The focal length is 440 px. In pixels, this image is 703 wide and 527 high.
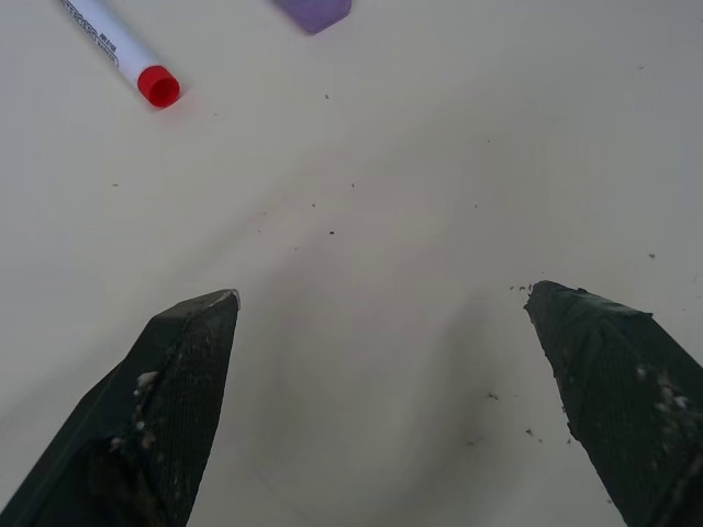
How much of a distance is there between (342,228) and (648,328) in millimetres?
101

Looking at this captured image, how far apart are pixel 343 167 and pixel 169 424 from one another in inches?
4.66

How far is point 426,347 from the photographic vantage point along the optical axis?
0.14 metres

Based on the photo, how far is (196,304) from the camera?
3.42 inches

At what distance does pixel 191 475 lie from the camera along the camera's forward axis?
0.238 feet

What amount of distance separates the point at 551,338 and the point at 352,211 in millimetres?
85

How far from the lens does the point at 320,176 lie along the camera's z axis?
163 mm

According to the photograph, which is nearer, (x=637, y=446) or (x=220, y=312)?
(x=637, y=446)

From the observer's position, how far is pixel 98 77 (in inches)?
7.09

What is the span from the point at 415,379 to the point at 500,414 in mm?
27

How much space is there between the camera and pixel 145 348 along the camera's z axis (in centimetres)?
7.0

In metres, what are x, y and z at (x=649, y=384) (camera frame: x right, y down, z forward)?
(0.044, 0.018, 0.064)

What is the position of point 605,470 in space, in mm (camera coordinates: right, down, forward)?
(44, 36, 75)

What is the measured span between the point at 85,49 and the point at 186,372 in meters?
0.18

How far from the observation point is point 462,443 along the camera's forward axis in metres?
0.13

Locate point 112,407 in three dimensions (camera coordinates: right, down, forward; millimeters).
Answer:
(-33, 20, 60)

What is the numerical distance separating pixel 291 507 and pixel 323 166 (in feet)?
0.37

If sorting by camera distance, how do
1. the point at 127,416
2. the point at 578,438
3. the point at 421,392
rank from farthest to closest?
the point at 421,392, the point at 578,438, the point at 127,416

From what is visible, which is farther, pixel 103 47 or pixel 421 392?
pixel 103 47

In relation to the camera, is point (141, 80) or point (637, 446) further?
point (141, 80)

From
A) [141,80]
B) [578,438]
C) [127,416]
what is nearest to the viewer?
[127,416]

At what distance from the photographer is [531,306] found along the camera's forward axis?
10.6 centimetres

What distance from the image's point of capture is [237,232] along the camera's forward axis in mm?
154
